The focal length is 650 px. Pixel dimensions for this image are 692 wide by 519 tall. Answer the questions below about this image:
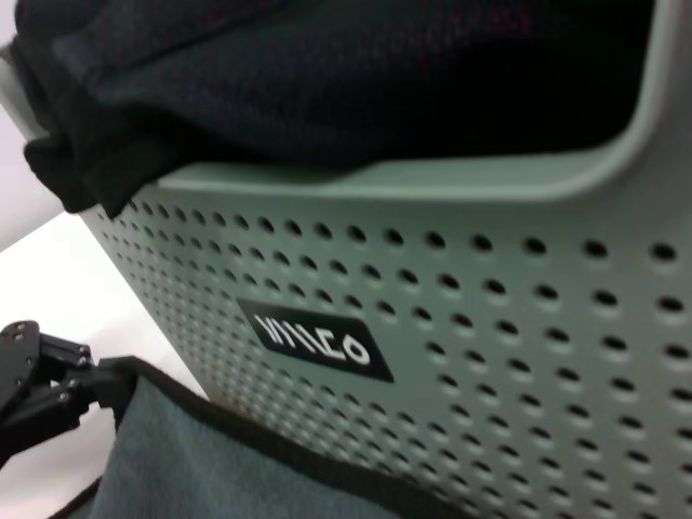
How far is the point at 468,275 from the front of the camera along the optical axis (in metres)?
0.129

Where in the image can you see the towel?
(194, 464)

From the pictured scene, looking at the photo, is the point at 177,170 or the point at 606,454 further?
the point at 177,170

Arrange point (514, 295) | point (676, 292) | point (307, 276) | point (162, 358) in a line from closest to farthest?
1. point (676, 292)
2. point (514, 295)
3. point (307, 276)
4. point (162, 358)

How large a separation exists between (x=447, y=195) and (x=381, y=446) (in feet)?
0.393

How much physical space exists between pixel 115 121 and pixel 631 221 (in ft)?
0.419

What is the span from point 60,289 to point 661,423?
54.8 centimetres

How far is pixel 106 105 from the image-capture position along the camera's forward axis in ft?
0.517

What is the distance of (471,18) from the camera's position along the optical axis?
0.112 m

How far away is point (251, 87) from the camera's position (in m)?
0.128

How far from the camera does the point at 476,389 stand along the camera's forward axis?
0.506ft

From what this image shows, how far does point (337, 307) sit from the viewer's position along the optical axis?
168mm

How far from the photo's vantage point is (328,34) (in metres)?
0.123

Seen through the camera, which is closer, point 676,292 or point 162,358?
point 676,292

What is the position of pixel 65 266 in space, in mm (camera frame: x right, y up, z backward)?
(-269, -5, -617)

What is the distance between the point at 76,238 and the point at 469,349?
2.027 feet

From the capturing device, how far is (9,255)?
27.51 inches

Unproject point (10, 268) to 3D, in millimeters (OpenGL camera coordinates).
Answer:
(-345, -7, -665)
